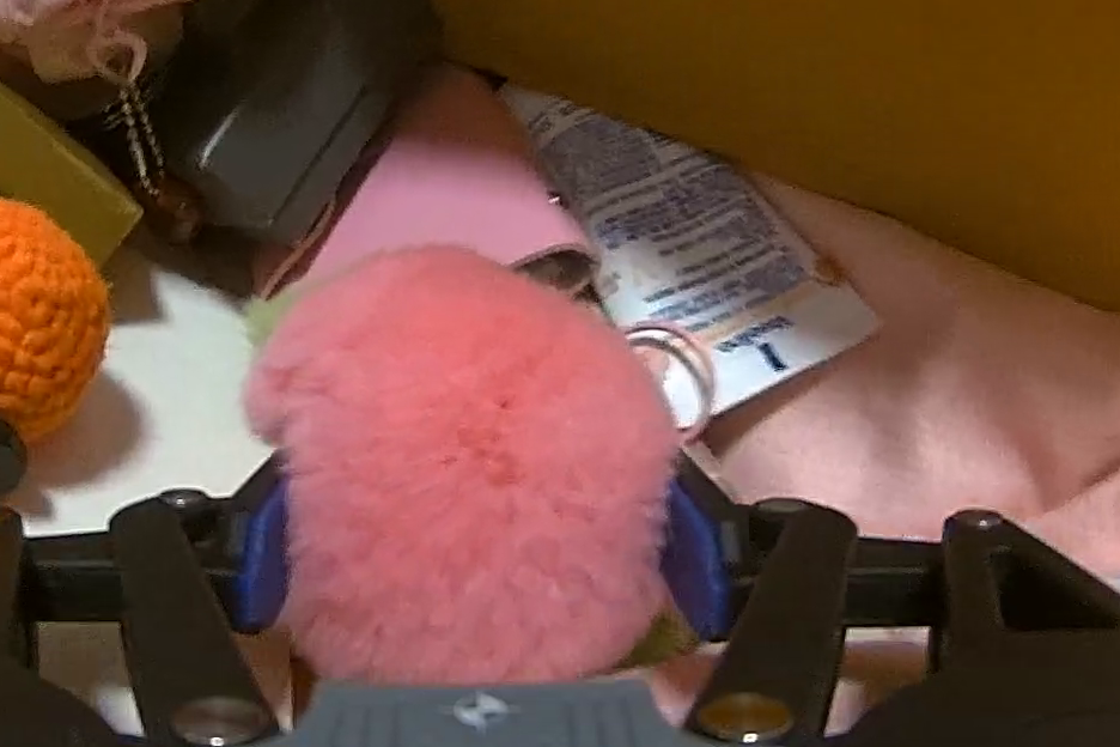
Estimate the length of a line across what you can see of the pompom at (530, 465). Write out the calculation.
Physical size ≈ 5.3 cm
Edges: (284, 465), (673, 465)
Size in the image = 673 - 284 = 389 px
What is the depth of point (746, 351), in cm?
18.8
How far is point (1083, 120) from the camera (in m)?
0.141
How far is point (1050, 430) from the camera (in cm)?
16.2
